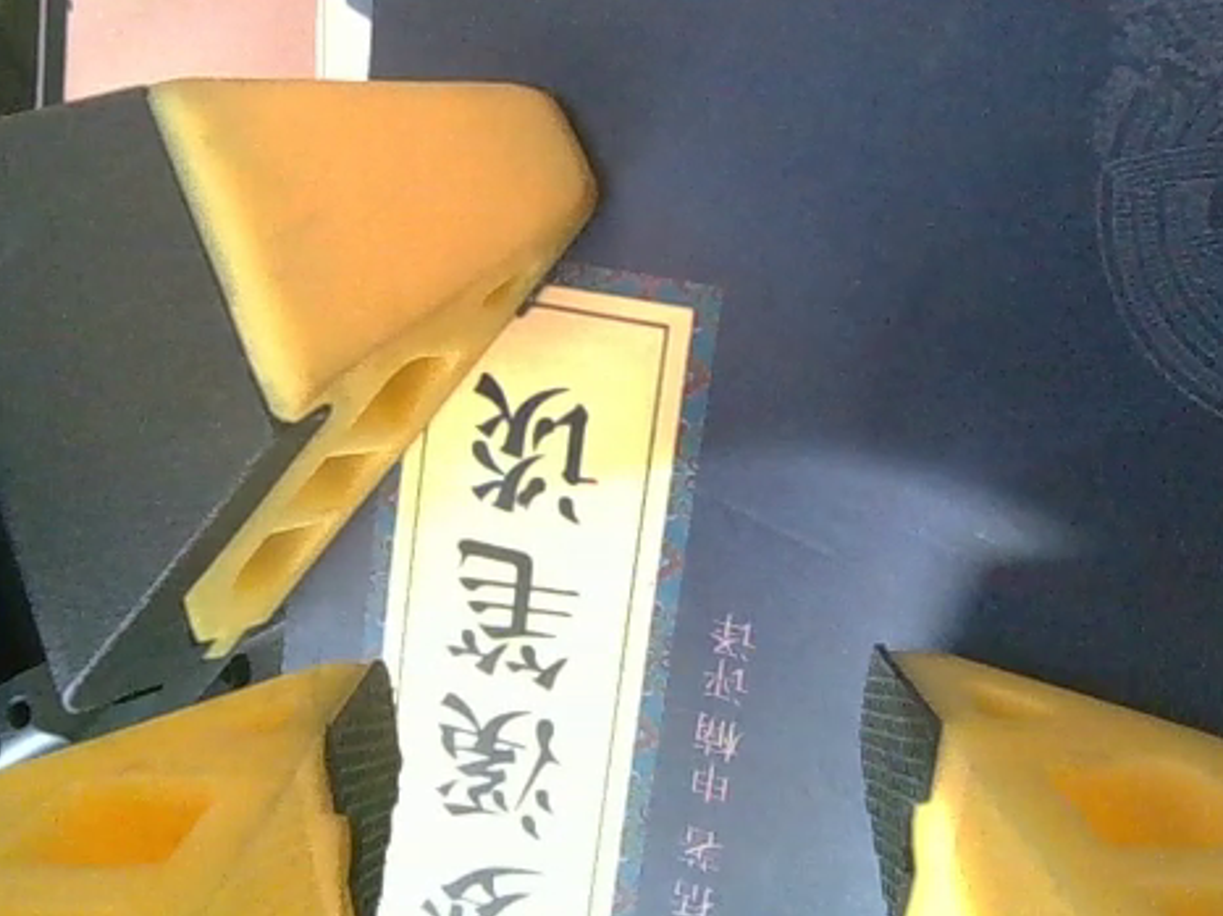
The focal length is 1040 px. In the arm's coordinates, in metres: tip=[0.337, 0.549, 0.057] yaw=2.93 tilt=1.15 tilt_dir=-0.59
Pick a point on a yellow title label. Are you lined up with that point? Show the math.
Yellow title label: at (534, 660)
Spot straight below the gripper: (778, 674)
Gap right in the picture ≈ -0.019 m
Gap up in the picture ≈ -0.003 m
Picture right, in the arm's axes = (cos(yaw), sin(yaw)) = (cos(2.93), sin(2.93)) = (-0.978, 0.210)
Picture up, in the arm's axes = (-sin(yaw), cos(yaw)) = (-0.210, -0.978)
Move = gap right * picture right + gap up * picture up = -0.019 * (-0.978, 0.210) + (-0.003) * (-0.210, -0.978) = (0.019, -0.001) m
Target = tip + move = (0.337, 0.549) + (0.019, -0.001) = (0.356, 0.548) m
Distance to move = sqrt(0.019^2 + (-0.001)^2) = 0.019 m
Lined up (within 0.02 m)? 0.019 < 0.02, so yes
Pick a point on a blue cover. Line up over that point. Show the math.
Blue cover: at (951, 82)
Spot straight below the gripper: (778, 674)
Gap right in the picture ≈ 0.013 m
Gap up in the picture ≈ 0.055 m
Picture right, in the arm's axes = (cos(yaw), sin(yaw)) = (cos(2.93), sin(2.93)) = (-0.978, 0.210)
Picture up, in the arm's axes = (-sin(yaw), cos(yaw)) = (-0.210, -0.978)
Move = gap right * picture right + gap up * picture up = 0.013 * (-0.978, 0.210) + 0.055 * (-0.210, -0.978) = (-0.024, -0.051) m
Target = tip + move = (0.337, 0.549) + (-0.024, -0.051) = (0.313, 0.498) m
Distance to move = sqrt((-0.024)^2 + (-0.051)^2) = 0.056 m
Already lined up (within 0.02 m)? 0.056 >= 0.02, so no
